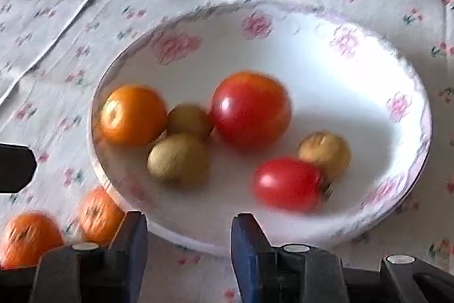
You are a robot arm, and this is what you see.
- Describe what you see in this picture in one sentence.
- A white bowl with pink flowers holds red, orange and brownish fruits on a floral cloth, with two more orange fruits beside it and black gripper parts at the edge of the view.
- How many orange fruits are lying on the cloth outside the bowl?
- There are two orange fruits outside the bowl.
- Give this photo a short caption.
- Colorful fruit in and beside a flowered bowl
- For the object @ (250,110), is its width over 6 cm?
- No.
